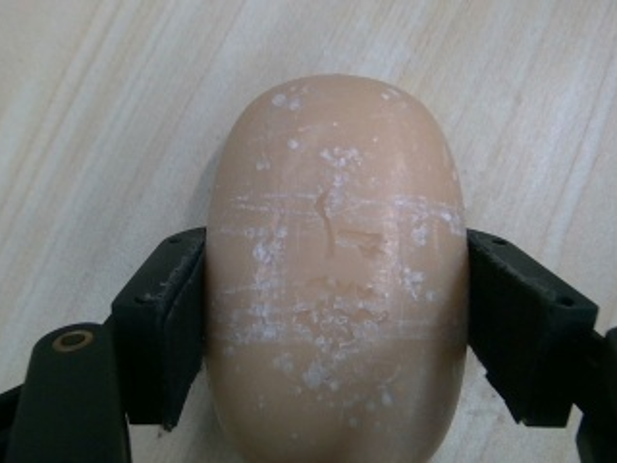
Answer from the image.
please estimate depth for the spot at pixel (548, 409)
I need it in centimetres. 7.2
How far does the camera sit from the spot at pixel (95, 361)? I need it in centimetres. 6.0
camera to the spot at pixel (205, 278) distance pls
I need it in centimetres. 8.4
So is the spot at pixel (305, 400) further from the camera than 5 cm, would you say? Yes.
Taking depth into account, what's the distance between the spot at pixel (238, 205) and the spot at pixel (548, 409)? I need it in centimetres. 6.5
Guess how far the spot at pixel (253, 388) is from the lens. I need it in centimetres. 7.2
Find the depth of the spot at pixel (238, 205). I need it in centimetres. 8.0
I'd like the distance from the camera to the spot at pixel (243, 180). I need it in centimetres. 8.1
